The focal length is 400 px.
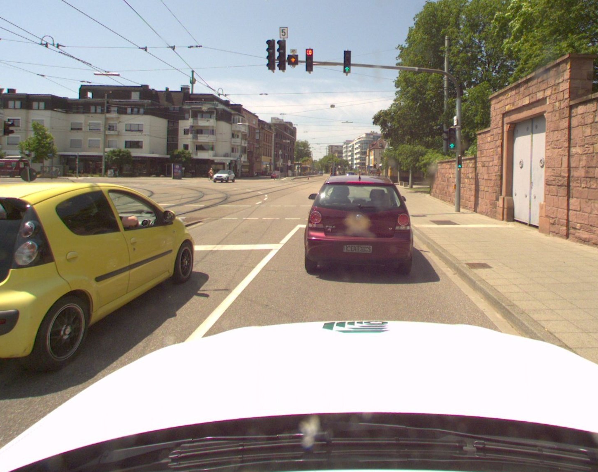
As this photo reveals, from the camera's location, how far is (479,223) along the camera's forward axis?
35.3 ft

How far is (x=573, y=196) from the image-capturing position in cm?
753

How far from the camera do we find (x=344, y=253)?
5.58 meters

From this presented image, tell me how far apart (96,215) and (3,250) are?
108 centimetres

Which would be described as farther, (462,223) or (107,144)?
(107,144)

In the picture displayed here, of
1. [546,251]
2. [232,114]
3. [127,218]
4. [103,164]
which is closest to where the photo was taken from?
[127,218]

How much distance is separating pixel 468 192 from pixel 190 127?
6392 cm

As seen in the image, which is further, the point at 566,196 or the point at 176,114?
the point at 176,114

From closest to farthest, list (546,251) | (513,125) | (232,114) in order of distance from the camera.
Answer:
(546,251) → (513,125) → (232,114)

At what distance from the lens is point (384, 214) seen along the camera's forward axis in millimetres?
5578

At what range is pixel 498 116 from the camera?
11.3 meters

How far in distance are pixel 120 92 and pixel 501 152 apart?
237 feet

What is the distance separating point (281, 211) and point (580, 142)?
995 centimetres

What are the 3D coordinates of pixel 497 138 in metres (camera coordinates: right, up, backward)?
(6.21, 2.95, -11.50)

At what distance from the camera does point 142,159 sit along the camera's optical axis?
6665cm

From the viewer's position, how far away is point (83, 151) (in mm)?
68751

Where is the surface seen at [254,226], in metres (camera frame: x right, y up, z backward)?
(-1.14, 0.31, -11.26)

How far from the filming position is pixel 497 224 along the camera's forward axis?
1062 centimetres

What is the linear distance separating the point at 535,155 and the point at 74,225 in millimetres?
10179

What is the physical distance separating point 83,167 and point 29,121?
392 inches

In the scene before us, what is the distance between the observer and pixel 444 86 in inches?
890

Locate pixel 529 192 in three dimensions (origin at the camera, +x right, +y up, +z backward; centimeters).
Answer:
(621, 112, -1003)

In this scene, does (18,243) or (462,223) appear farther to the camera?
(462,223)
